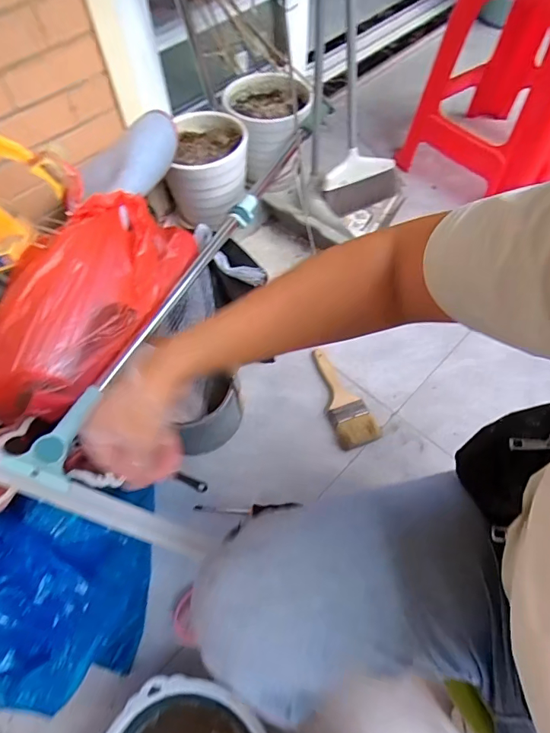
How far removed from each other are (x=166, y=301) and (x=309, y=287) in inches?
16.48

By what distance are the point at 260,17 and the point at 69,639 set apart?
1.190 metres

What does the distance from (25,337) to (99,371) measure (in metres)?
0.096

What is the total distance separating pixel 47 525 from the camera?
51.0 centimetres

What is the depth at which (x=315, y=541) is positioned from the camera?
320mm

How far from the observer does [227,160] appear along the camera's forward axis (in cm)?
94.7

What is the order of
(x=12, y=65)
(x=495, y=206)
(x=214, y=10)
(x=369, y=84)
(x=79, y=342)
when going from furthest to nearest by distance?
(x=369, y=84), (x=214, y=10), (x=12, y=65), (x=79, y=342), (x=495, y=206)

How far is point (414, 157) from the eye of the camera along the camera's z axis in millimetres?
1199

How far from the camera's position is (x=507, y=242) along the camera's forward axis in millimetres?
228

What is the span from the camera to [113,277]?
590 mm

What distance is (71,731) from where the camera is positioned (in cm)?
60.6

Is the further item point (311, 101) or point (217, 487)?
point (311, 101)

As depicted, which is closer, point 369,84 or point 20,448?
point 20,448

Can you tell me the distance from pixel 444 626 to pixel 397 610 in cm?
5.2

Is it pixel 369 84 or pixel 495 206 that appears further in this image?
pixel 369 84

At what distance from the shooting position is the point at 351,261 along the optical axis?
0.307 m

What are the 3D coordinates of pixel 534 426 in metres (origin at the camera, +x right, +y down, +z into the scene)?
(0.270, 0.063, 0.462)

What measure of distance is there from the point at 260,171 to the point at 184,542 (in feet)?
3.077

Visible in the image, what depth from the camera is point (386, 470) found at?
0.797 metres

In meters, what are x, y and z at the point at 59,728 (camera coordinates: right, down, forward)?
(-0.307, 0.515, 0.604)

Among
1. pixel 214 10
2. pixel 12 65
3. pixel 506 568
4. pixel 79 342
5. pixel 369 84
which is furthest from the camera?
pixel 369 84

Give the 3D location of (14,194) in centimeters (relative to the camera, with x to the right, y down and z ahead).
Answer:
(-57.1, -37.5, 93.0)

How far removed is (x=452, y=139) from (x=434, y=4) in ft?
3.214
